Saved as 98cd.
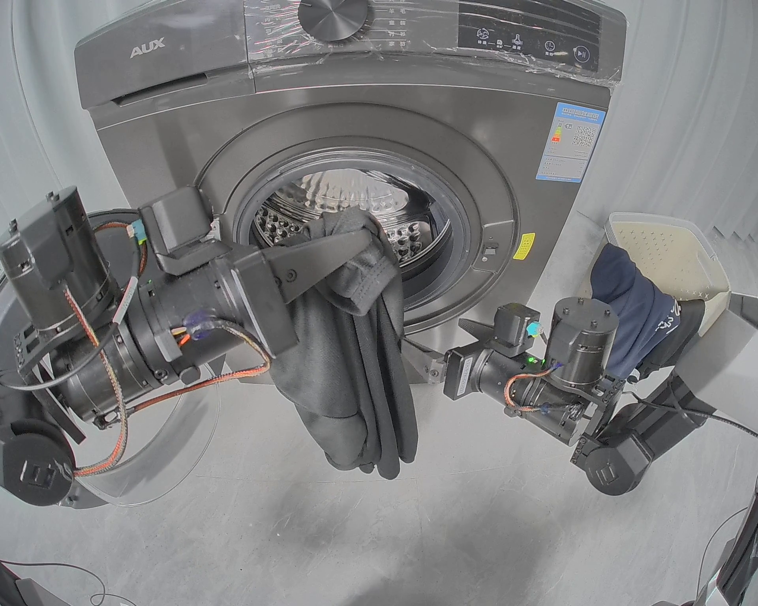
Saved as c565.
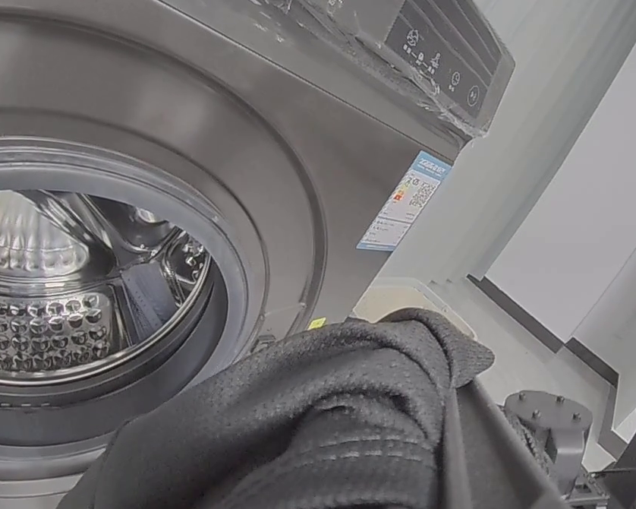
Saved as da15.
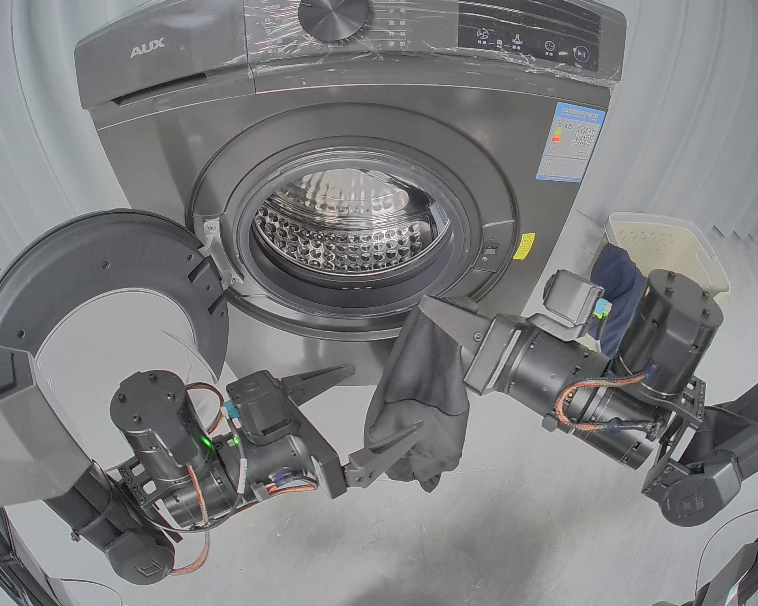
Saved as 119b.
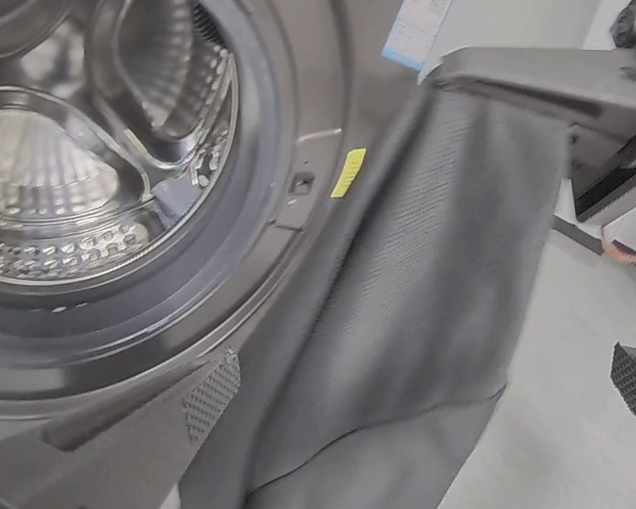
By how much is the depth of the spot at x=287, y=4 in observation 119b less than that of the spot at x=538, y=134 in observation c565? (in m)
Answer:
1.39 m
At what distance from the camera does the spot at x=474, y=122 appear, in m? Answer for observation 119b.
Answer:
0.11 m
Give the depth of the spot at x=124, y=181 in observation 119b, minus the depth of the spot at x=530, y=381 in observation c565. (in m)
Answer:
-1.18 m
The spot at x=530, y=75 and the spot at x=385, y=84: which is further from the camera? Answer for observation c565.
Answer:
the spot at x=530, y=75
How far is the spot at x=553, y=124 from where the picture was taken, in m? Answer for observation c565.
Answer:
1.68 m
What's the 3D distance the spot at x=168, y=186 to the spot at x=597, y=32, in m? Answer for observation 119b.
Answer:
2.45 m
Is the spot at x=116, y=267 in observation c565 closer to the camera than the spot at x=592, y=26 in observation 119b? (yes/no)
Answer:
yes
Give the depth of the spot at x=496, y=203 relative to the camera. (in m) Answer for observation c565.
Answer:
1.88 m
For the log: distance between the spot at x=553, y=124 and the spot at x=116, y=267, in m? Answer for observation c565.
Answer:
1.95 m
